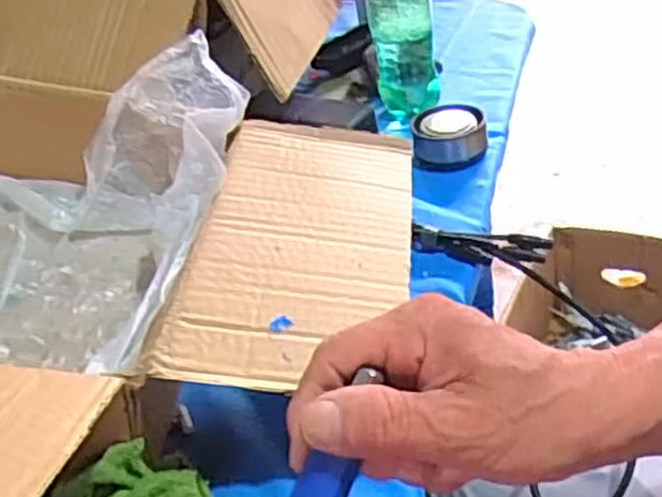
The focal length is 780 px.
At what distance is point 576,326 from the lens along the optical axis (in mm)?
1286

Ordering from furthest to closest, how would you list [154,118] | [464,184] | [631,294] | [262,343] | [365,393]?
[631,294] > [464,184] > [154,118] > [262,343] > [365,393]

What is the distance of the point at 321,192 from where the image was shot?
513mm

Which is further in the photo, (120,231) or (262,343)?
(120,231)

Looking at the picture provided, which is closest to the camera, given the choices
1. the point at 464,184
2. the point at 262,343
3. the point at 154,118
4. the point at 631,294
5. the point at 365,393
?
the point at 365,393

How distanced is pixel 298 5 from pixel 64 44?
0.666 ft

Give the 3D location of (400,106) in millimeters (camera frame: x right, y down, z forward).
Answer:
(69, -141, 766)

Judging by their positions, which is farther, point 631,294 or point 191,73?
point 631,294

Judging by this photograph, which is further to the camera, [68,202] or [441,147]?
[441,147]

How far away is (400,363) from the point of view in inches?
11.34

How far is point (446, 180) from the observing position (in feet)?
2.14

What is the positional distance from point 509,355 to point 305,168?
28.0 cm

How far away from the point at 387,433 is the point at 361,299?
0.18 metres

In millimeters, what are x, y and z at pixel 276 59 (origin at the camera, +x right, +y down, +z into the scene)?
(-45, -162, 672)

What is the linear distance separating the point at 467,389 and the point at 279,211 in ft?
0.80

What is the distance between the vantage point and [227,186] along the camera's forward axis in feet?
1.67

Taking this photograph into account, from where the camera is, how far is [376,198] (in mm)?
514

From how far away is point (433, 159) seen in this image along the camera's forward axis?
657mm

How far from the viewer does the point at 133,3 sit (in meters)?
0.63

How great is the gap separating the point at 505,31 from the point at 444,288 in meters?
0.46

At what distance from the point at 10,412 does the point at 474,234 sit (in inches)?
13.51

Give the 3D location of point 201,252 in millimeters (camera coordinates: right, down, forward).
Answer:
(-73, 2, 463)

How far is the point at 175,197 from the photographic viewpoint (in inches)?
21.39
